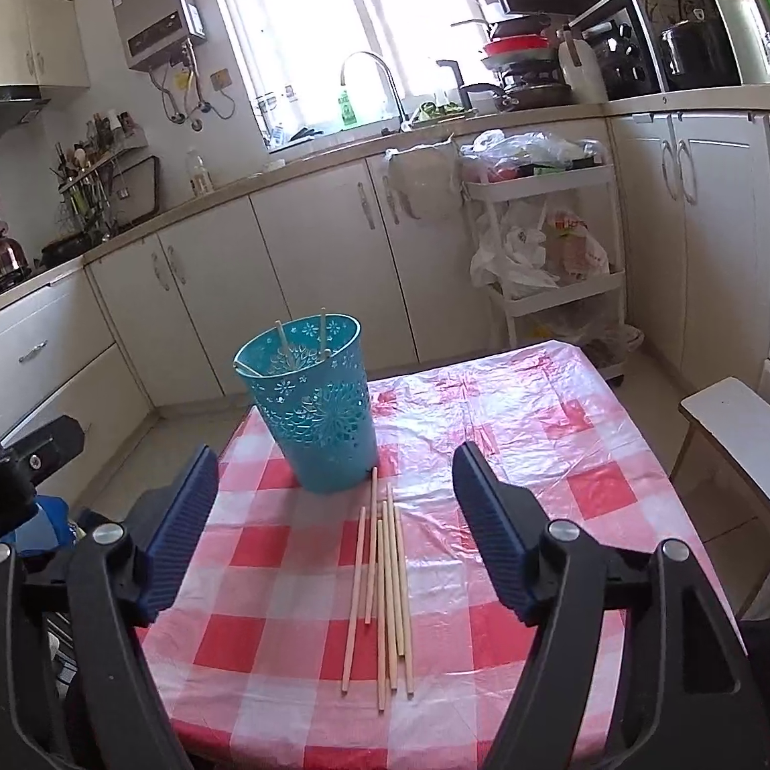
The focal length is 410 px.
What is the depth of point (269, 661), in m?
0.249
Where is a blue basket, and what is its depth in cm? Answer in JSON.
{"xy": [312, 402], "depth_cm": 36.5}
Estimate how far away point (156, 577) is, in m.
0.073
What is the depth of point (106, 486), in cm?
128.1
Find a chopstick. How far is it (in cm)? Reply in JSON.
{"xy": [350, 647], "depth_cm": 24.7}
